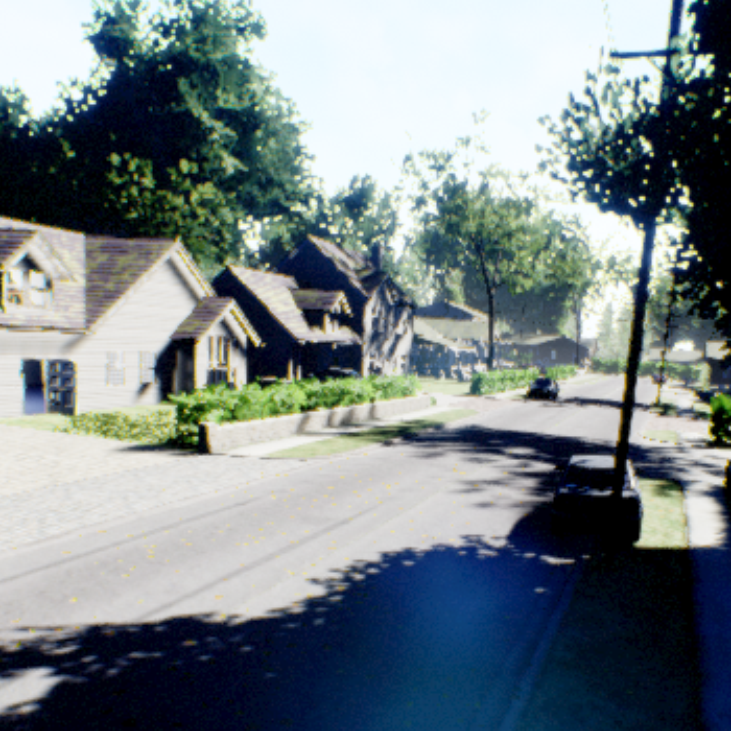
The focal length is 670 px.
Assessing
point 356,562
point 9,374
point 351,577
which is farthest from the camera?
point 9,374

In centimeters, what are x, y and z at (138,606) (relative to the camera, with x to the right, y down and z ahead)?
(-323, 352, 974)

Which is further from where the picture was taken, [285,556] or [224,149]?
[224,149]

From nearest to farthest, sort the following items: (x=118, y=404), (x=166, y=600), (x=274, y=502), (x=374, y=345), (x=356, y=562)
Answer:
(x=166, y=600) → (x=356, y=562) → (x=274, y=502) → (x=118, y=404) → (x=374, y=345)

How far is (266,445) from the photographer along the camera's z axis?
23.5 meters

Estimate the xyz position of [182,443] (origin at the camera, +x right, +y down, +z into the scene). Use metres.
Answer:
(-5.92, 2.74, 23.00)

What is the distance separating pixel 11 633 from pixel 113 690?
7.26 feet

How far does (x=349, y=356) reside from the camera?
55398 millimetres

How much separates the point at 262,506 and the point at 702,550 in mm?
9933

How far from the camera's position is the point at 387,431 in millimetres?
28711

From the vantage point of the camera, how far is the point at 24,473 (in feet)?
59.4

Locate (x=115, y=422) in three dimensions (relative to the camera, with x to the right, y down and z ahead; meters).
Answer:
(-9.44, 2.42, 27.24)

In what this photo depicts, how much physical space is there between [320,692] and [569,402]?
157 ft

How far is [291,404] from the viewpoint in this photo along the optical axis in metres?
26.9

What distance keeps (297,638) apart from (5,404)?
73.1 ft

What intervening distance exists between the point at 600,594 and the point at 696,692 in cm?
319

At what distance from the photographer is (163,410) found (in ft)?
105

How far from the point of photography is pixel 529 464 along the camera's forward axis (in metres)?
22.9

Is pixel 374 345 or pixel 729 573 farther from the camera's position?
pixel 374 345

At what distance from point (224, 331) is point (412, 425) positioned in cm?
1186

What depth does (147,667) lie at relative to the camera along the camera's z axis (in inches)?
314

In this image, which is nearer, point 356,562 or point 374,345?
point 356,562

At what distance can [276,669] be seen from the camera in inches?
313
